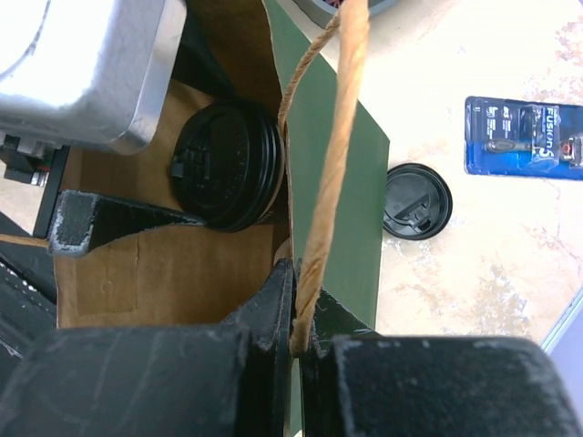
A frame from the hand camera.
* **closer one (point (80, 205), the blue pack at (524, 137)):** point (80, 205)
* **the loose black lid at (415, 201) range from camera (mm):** 434
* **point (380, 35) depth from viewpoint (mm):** 456
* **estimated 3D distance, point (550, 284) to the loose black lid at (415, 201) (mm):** 232
